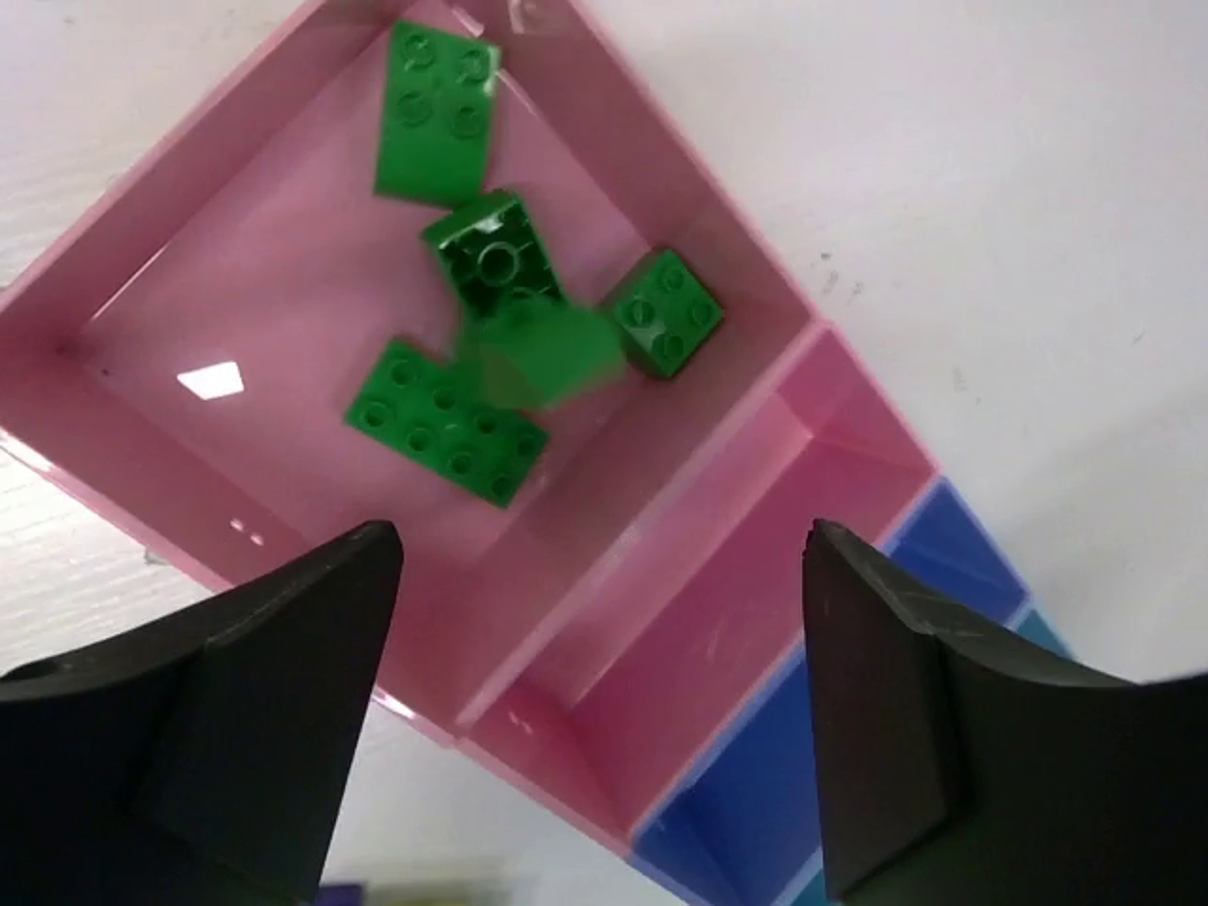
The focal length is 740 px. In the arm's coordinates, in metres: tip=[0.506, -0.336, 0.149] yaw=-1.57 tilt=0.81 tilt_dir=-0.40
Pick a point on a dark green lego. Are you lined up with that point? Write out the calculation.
Dark green lego: pixel (418, 406)
Where the gripper would land if lowered vertically: (465, 462)
Gap right in the picture: about -0.015 m
Gap up in the picture: about 0.019 m
Picture right, in the arm's axes = (cos(yaw), sin(yaw)) = (cos(-1.57), sin(-1.57)) = (0.001, -1.000)
Picture up, in the arm's axes = (-sin(yaw), cos(yaw)) = (1.000, 0.001)
Move = gap right * picture right + gap up * picture up = -0.015 * (0.001, -1.000) + 0.019 * (1.000, 0.001) = (0.019, 0.015) m
New position = tip + move = (0.506, -0.336) + (0.019, 0.015) = (0.525, -0.321) m
Length of the move = sqrt(0.019^2 + 0.015^2) = 0.024 m
Lined up (within 0.02 m)? 0.024 >= 0.02, so no
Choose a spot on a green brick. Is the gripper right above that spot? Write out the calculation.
Green brick: pixel (665, 312)
Where the gripper would land if lowered vertically: (465, 462)
Gap right in the picture: about 0.067 m
Gap up in the picture: about 0.050 m
Picture right, in the arm's axes = (cos(yaw), sin(yaw)) = (cos(-1.57), sin(-1.57)) = (0.001, -1.000)
Picture up, in the arm's axes = (-sin(yaw), cos(yaw)) = (1.000, 0.001)
Move = gap right * picture right + gap up * picture up = 0.067 * (0.001, -1.000) + 0.050 * (1.000, 0.001) = (0.050, -0.067) m
New position = tip + move = (0.506, -0.336) + (0.050, -0.067) = (0.556, -0.403) m
Length of the move = sqrt(0.050^2 + (-0.067)^2) = 0.084 m
Lined up (within 0.02 m)? 0.084 >= 0.02, so no
